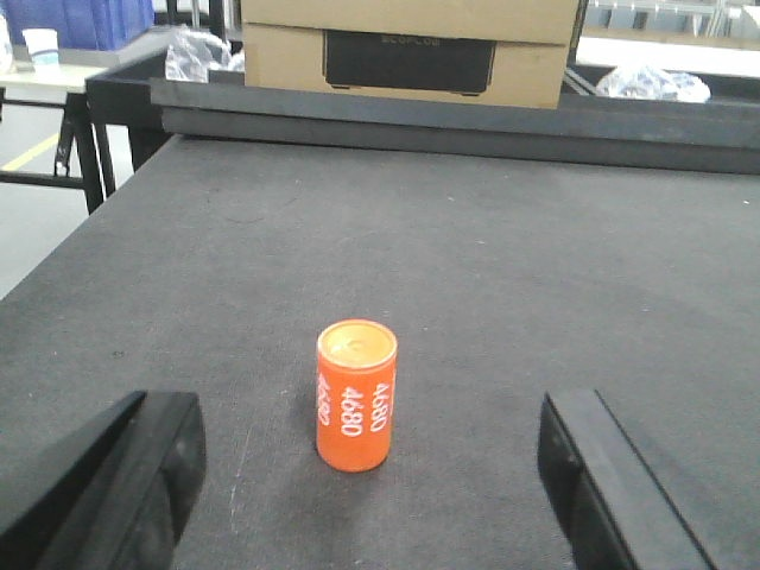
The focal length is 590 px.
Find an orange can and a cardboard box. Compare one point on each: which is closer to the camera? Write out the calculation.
Orange can: pixel (358, 349), depth ≈ 33.0 cm
Cardboard box: pixel (487, 52), depth ≈ 83.4 cm
Depths: 33.0 < 83.4
Answer: orange can
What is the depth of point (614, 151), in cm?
87.4
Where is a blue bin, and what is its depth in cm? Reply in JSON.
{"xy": [88, 24], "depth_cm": 130.5}
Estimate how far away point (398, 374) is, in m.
0.435
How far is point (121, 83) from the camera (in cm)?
120.5
